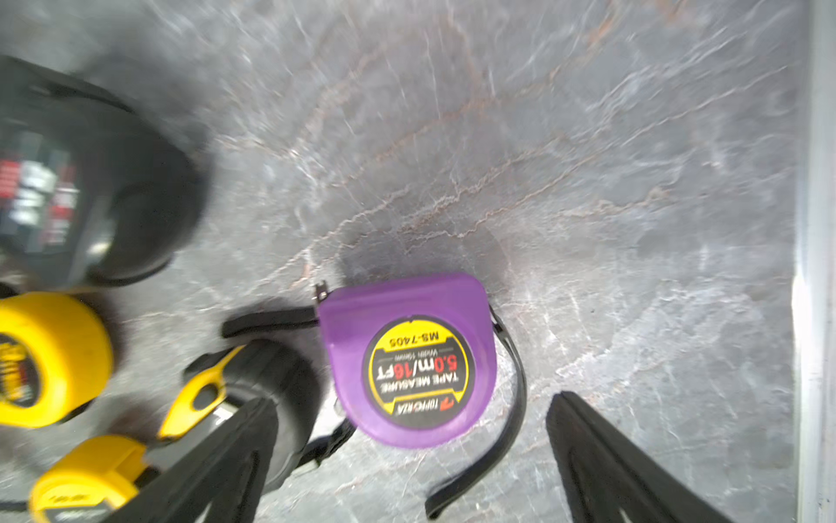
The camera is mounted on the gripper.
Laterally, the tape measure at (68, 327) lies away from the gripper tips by 16.3 cm to the left.
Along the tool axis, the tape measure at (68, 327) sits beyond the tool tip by 4.5 cm.
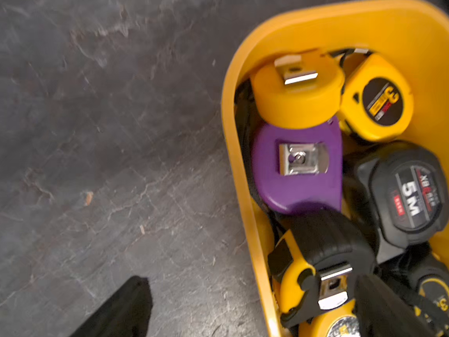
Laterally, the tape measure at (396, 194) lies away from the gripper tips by 10.4 cm to the right.
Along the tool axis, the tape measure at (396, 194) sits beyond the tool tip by 8.5 cm.
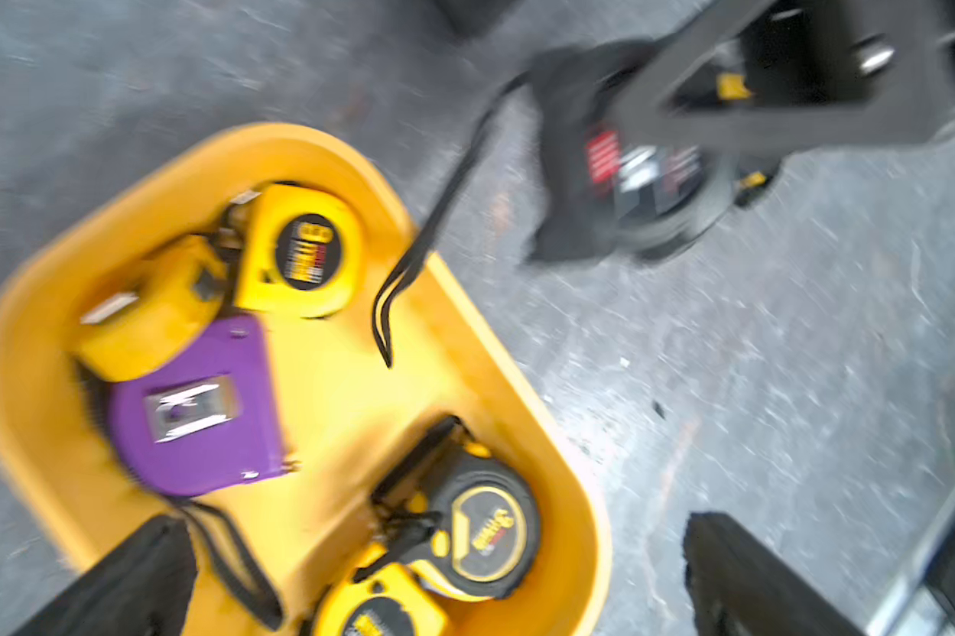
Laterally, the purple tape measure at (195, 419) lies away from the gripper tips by 9.8 cm to the left.
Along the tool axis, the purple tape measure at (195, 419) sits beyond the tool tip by 10.5 cm.
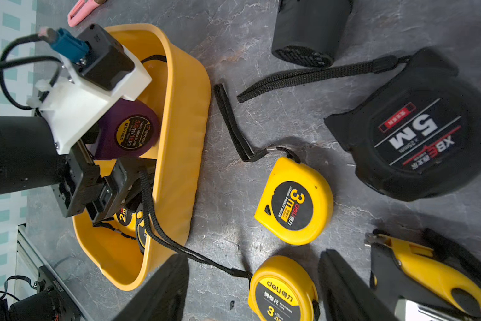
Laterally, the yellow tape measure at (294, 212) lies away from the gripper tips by 3.1 cm to the right.
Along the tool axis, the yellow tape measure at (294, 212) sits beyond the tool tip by 6.5 cm.
